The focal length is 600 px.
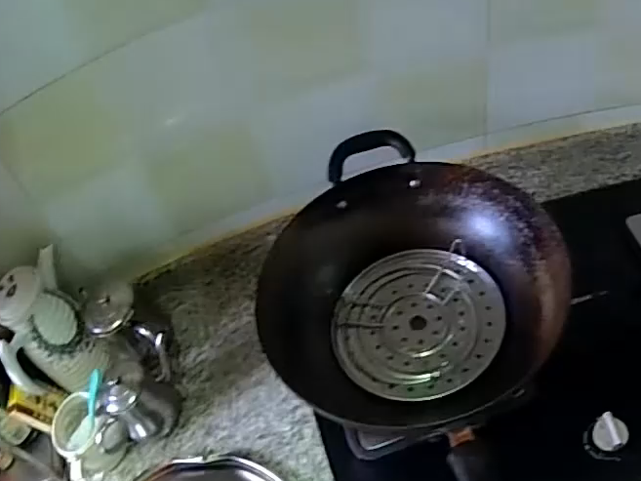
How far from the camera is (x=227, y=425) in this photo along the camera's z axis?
2.328ft

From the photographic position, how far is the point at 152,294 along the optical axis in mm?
857

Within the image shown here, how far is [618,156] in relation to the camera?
2.679ft

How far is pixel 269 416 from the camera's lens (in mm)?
703

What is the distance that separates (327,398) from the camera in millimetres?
532

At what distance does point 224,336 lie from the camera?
2.586ft
